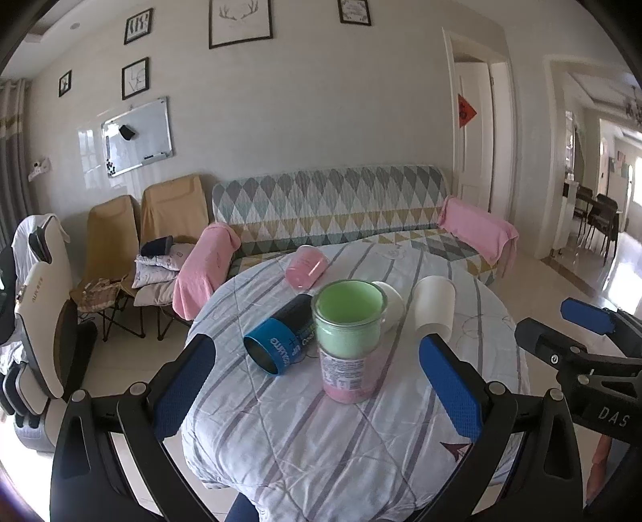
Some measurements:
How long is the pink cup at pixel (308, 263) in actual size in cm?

Best guess, 8.6 cm.

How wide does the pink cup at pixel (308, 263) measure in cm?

Something like 6.1 cm.

